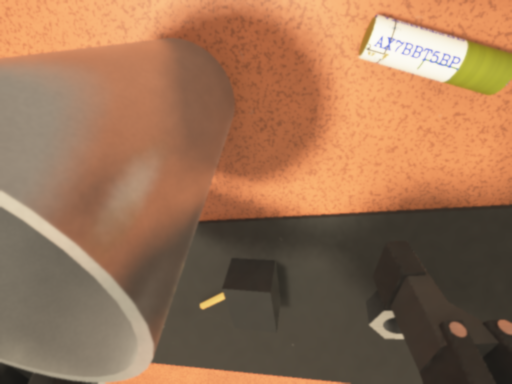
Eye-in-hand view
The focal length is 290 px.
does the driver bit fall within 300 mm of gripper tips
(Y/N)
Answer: Y.
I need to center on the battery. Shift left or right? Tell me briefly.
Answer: From what I can see, right.
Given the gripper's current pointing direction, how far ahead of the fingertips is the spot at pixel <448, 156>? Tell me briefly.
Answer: 33 mm in the pointing direction.
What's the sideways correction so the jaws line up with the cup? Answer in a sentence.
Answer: I'd say 24 mm left.
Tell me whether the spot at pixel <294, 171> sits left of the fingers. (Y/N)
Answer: N.
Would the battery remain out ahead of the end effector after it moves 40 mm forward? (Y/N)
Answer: N.
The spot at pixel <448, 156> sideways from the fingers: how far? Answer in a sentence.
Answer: It's 90 mm right.
